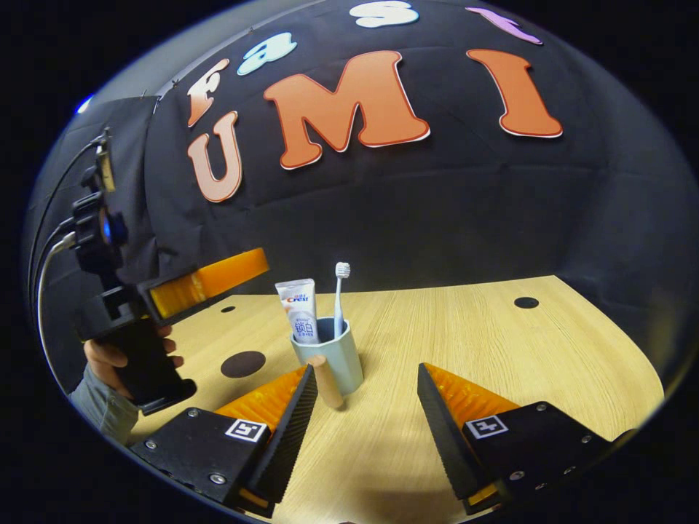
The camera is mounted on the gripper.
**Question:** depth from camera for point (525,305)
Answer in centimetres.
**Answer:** Around 34.5 cm.

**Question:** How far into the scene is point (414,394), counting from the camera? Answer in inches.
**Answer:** About 9.1 in from the camera.

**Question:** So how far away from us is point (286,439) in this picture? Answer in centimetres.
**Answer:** About 6.9 cm from the camera.

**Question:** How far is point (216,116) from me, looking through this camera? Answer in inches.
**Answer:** About 19.9 in.

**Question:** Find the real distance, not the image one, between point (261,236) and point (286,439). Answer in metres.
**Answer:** It comes to 0.647 m.

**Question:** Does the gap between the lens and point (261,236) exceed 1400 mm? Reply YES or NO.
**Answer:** NO

